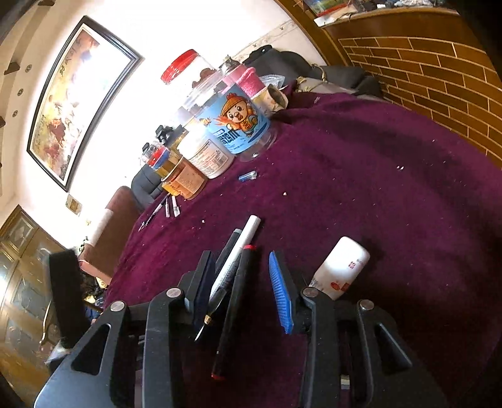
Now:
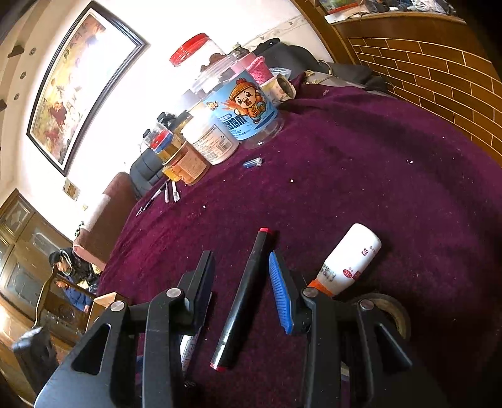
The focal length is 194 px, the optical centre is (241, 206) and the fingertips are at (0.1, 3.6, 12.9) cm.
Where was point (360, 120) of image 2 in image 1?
[349, 128]
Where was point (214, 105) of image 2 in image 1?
[207, 121]
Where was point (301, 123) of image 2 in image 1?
[294, 134]
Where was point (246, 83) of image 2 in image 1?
[237, 98]
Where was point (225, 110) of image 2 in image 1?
[218, 125]
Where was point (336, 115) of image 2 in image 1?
[327, 123]
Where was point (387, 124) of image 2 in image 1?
[376, 131]
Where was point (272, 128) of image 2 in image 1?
[266, 139]
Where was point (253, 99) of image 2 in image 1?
[244, 113]
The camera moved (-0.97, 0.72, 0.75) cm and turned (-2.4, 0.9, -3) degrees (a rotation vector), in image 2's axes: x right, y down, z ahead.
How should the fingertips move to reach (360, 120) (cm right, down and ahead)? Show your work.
In image 1: (349, 128)
Lens distortion: too large to triangulate
Depth ≈ 18.2 cm
Right of the camera ≈ 14.1 cm
Down from the camera ≈ -10.2 cm
From the fingertips = (right, down, depth) - fingertips = (14.1, -10.2, 18.2) - (0.1, 3.6, 12.9) = (14.0, -13.8, 5.3) cm
Between the fingers? no
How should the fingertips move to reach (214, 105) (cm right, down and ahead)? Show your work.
In image 1: (207, 121)
Lens distortion: too large to triangulate
Depth ≈ 28.5 cm
Right of the camera ≈ -4.4 cm
Down from the camera ≈ -16.5 cm
From the fingertips = (right, down, depth) - fingertips = (-4.4, -16.5, 28.5) - (0.1, 3.6, 12.9) = (-4.5, -20.1, 15.6) cm
Between the fingers? no
